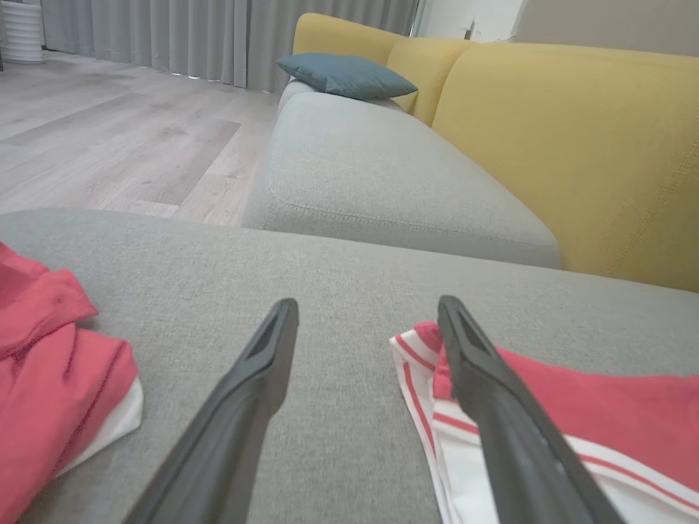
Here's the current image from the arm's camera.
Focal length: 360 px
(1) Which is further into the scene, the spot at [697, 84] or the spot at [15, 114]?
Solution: spot at [15, 114]
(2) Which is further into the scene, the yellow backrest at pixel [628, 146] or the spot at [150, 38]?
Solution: spot at [150, 38]
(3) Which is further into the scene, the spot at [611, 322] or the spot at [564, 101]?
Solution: spot at [564, 101]
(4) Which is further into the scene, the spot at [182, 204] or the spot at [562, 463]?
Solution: spot at [182, 204]
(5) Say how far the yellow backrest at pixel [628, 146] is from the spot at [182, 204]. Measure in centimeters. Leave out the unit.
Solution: 115.6
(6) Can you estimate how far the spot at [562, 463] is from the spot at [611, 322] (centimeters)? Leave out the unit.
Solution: 33.7
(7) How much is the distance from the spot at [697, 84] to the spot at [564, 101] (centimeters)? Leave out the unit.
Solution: 26.3
